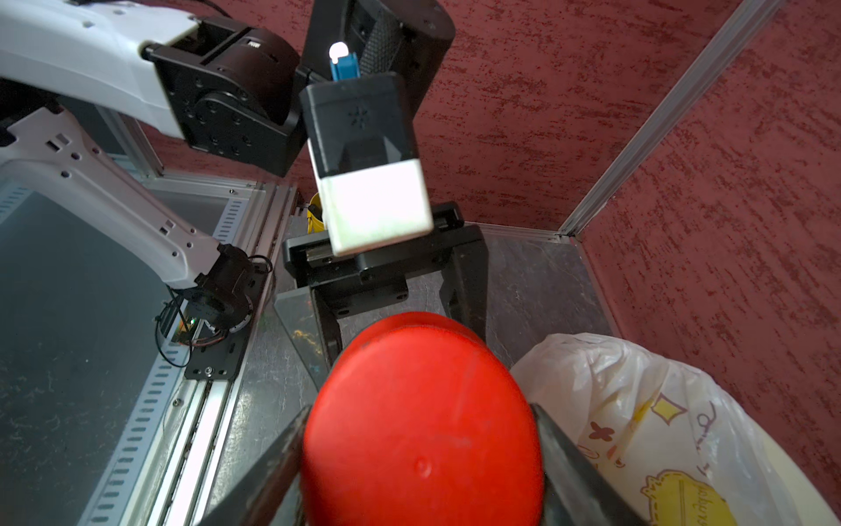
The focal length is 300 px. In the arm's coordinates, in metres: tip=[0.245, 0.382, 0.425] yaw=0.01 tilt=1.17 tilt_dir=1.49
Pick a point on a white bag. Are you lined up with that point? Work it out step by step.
White bag: pixel (664, 433)
Where the gripper would land, going straight down: (417, 426)
Error right in the image ≈ 0.246 m
Error up in the image ≈ 0.034 m (measured parallel to the ground, though from here the point appears below the landing spot)
Image right, in the arm's axes = (cos(yaw), sin(yaw)) = (cos(0.01), sin(0.01)) = (1.000, 0.010)
Image up, in the arm's axes = (-sin(yaw), cos(yaw)) = (-0.010, 1.000)
Move = error right · image right + error up · image up = 0.246 · (1.000, 0.010) + 0.034 · (-0.010, 1.000) = (0.246, 0.036) m
New position = tip + move = (0.245, 0.382) + (0.246, 0.036) = (0.491, 0.418) m
Length of the move = √(0.246² + 0.036²) = 0.249 m
Lined up (within 0.02 m)? 0.249 ≥ 0.02, so no
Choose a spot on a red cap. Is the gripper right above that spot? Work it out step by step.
Red cap: pixel (422, 444)
Where the gripper would land, going straight down: (417, 426)
Error right in the image ≈ -0.003 m
Error up in the image ≈ -0.009 m
Image right, in the arm's axes = (cos(yaw), sin(yaw)) = (cos(0.01), sin(0.01)) = (1.000, 0.010)
Image up, in the arm's axes = (-sin(yaw), cos(yaw)) = (-0.010, 1.000)
Move = error right · image right + error up · image up = -0.003 · (1.000, 0.010) + (-0.009) · (-0.010, 1.000) = (-0.003, -0.009) m
New position = tip + move = (0.245, 0.382) + (-0.003, -0.009) = (0.242, 0.373) m
Length of the move = √((-0.003)² + (-0.009)²) = 0.009 m
Lined up (within 0.02 m)? 0.009 < 0.02, so yes
